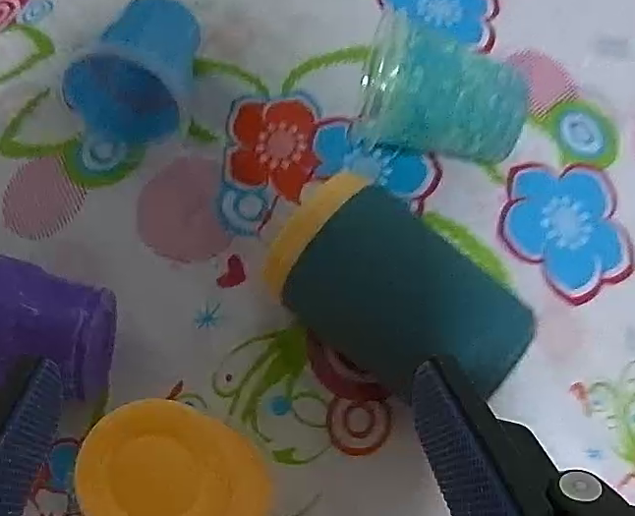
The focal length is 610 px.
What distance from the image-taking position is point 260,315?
0.947ft

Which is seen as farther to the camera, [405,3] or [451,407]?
[405,3]

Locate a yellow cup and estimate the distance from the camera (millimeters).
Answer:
(175,484), 179 millimeters

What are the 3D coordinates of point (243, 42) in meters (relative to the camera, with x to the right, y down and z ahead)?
(-0.046, -0.138, 0.370)

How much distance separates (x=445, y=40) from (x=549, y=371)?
16.8 cm

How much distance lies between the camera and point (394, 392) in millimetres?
252

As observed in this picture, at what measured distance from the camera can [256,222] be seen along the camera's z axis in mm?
311

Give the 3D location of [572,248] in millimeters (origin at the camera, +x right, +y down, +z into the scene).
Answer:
(136, -3, 303)

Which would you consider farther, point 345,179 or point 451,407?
point 345,179

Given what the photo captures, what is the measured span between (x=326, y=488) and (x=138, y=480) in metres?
0.100

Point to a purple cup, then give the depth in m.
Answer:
(19, 320), 0.224 m

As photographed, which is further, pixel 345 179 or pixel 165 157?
pixel 165 157

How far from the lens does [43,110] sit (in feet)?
1.140

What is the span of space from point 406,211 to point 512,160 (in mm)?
107

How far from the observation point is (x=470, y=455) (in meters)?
0.094

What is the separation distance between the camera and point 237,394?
271 millimetres

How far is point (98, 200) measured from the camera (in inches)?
12.46

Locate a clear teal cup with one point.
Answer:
(442, 90)

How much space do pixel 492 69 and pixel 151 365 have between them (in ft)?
0.727

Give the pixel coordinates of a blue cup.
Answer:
(133, 81)

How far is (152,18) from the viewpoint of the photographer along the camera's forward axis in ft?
0.992
